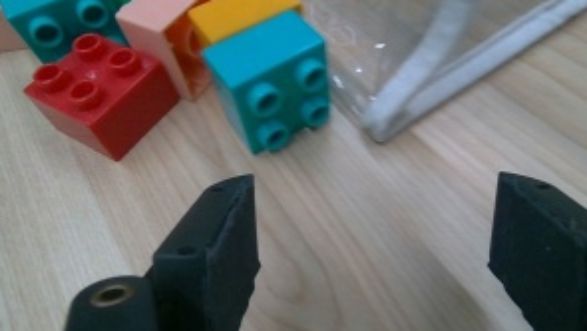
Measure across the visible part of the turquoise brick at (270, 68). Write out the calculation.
Actual size ≈ 3.5 cm
Endpoints: (252, 29), (299, 130)
Size in pixels = √((299 − 252)² + (130 − 29)²) = 111 px
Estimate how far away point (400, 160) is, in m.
0.14
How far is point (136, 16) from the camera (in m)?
0.14
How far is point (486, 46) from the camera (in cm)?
16.0
